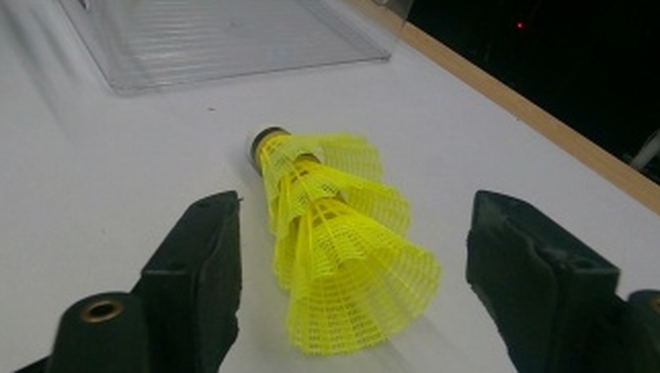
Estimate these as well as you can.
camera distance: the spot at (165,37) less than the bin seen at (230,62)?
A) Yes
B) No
A) Yes

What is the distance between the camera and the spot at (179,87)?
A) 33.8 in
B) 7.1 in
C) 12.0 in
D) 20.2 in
C) 12.0 in

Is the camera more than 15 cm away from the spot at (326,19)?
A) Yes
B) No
A) Yes

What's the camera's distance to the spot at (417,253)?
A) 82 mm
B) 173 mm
B) 173 mm

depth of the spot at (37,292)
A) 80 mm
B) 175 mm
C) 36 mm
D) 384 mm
B) 175 mm

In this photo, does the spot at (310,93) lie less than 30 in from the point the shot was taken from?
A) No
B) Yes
B) Yes

